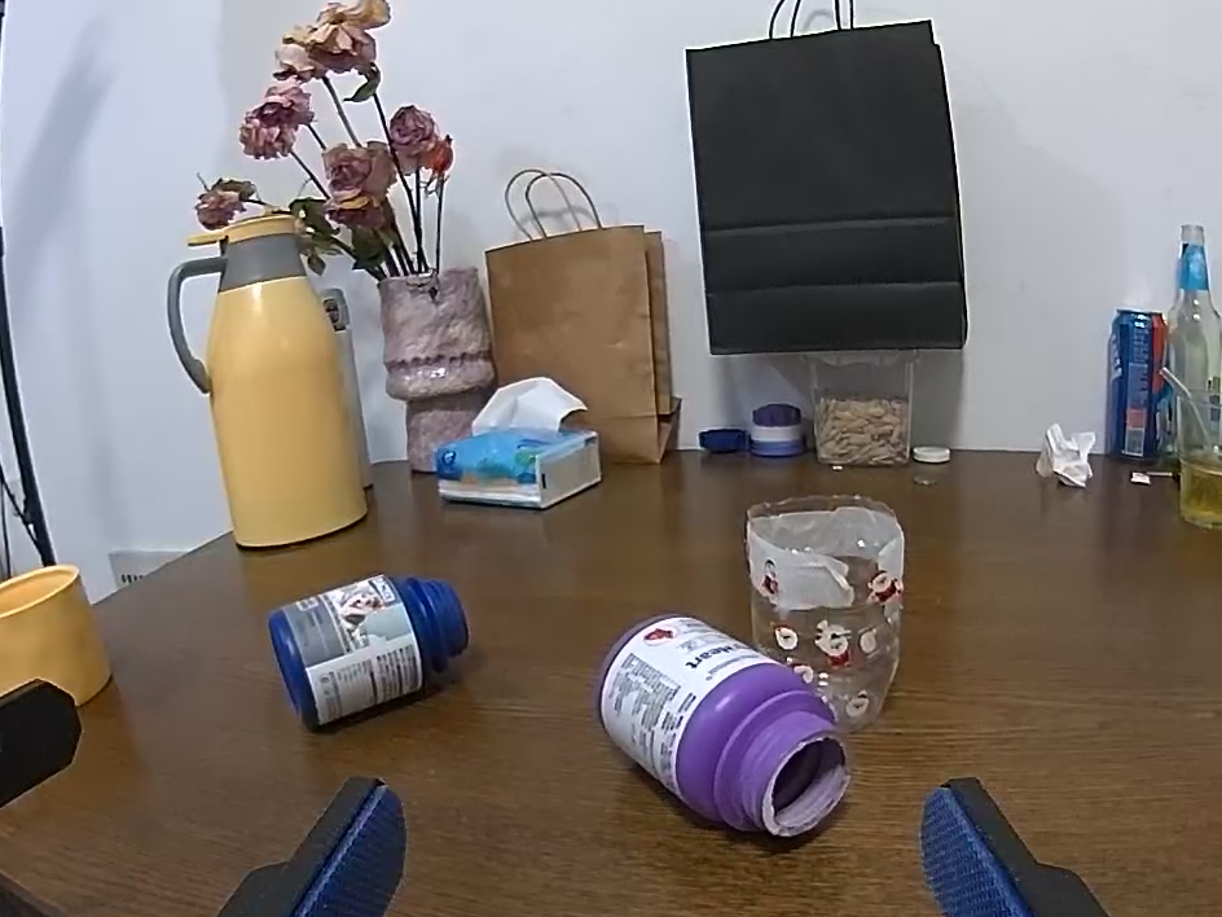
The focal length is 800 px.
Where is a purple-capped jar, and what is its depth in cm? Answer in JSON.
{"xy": [729, 727], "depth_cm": 26.5}
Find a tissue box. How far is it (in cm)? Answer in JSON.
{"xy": [514, 469], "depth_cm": 72.3}
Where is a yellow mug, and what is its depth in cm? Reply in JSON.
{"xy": [31, 627], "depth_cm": 37.4}
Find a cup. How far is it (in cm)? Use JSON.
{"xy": [1218, 434], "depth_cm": 53.9}
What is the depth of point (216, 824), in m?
0.304
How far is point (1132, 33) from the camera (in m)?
0.617
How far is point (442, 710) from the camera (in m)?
0.394
